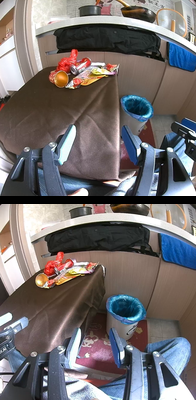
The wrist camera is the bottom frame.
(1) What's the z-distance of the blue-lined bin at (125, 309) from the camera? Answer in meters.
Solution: roughly 0.672m
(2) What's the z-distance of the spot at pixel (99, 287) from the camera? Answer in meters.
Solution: roughly 0.518m
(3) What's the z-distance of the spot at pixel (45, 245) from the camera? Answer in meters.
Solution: roughly 0.537m
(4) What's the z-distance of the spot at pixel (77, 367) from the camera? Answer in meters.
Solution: roughly 0.527m
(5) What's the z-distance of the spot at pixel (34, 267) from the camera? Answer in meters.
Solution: roughly 0.626m
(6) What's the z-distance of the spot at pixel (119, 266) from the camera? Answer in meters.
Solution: roughly 0.537m
